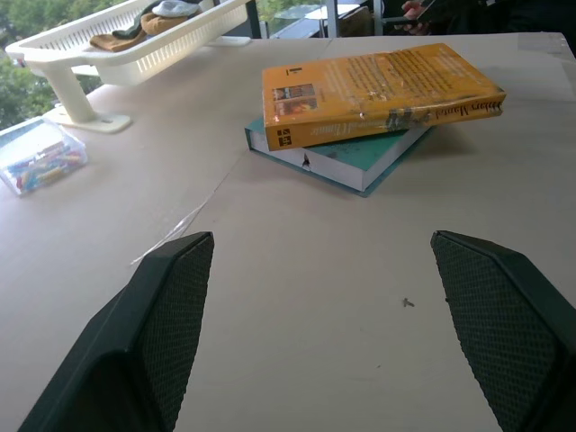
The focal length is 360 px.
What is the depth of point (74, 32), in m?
0.582
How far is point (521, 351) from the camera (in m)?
0.066
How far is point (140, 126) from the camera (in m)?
0.491
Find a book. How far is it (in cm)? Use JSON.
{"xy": [330, 99], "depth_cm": 36.1}
